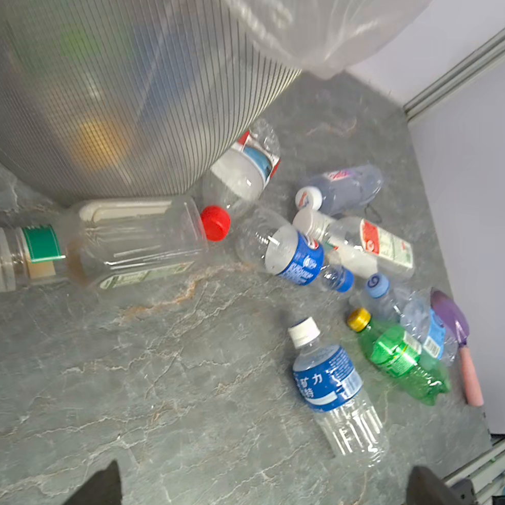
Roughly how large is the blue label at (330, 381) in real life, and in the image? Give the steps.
Actual span ≈ 6.2 cm
Edges: (302, 396), (355, 369)
Span in the image = √((355 − 302)² + (396 − 369)²) = 59 px
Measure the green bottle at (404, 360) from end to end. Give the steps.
Actual span ≈ 15.8 cm
Edges: (353, 312), (439, 393)
Span in the image = √((439 − 353)² + (393 − 312)²) = 118 px
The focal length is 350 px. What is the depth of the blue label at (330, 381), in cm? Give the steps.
Distance from the camera = focal length × actual span / span in the image = 350 × 6.2 / 59 = 36.8 cm
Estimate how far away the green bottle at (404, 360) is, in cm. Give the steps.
Distance from the camera = focal length × actual span / span in the image = 350 × 15.8 / 118 = 46.9 cm
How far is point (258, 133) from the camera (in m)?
0.433
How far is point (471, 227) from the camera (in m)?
0.773
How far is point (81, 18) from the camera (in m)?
0.172
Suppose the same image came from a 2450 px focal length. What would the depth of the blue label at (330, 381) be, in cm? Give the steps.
Distance from the camera = focal length × actual span / span in the image = 2450 × 6.2 / 59 = 257.5 cm
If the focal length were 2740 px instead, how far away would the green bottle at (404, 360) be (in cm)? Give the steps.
Distance from the camera = focal length × actual span / span in the image = 2740 × 15.8 / 118 = 366.9 cm
